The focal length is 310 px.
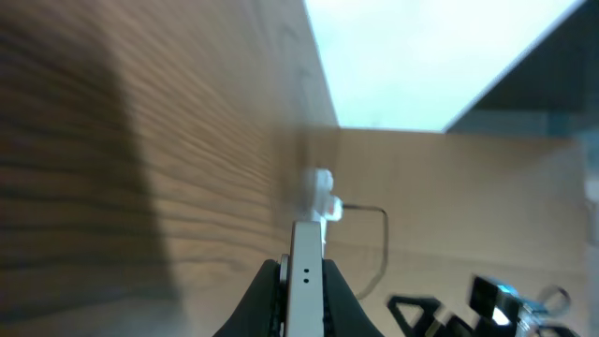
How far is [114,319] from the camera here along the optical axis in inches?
5.34

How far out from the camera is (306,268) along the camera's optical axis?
8.2cm

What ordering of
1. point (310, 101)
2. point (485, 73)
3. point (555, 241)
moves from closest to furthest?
point (310, 101), point (485, 73), point (555, 241)

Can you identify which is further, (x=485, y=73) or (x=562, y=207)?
(x=562, y=207)

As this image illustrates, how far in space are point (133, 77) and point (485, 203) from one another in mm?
1083

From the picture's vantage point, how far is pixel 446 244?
0.98 meters

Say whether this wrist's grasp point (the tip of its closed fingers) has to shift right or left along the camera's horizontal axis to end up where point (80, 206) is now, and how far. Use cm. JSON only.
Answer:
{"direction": "left", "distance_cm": 8.3}

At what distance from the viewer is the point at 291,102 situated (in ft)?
1.37

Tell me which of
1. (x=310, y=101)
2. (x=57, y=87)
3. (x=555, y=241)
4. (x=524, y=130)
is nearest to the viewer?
(x=57, y=87)

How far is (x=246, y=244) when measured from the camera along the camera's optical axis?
0.29 metres

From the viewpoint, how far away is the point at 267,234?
0.36 m

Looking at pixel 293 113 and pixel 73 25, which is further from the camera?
pixel 293 113

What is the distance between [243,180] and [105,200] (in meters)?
0.15

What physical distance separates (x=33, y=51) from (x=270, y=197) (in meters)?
0.28

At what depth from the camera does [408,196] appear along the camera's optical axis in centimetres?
103.5

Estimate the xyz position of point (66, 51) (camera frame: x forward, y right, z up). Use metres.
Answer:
(0.104, -0.081, 0.040)

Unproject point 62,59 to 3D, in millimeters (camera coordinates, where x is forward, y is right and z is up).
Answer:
(103, -82, 37)

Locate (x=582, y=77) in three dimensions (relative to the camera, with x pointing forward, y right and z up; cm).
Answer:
(69.4, 64.7, 21.1)

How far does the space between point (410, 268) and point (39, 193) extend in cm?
105.2

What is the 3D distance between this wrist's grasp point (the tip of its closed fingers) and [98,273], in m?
0.09

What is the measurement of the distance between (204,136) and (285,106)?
0.676 feet

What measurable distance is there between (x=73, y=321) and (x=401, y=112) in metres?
0.89

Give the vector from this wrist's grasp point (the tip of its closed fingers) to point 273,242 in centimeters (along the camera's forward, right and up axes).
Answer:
(29.7, -3.5, -6.2)

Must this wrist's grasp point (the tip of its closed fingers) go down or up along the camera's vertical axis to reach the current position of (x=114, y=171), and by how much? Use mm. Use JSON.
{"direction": "up", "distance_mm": 32}

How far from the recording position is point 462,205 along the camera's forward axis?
0.99m

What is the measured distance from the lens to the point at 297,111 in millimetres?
455

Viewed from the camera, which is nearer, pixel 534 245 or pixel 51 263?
pixel 51 263
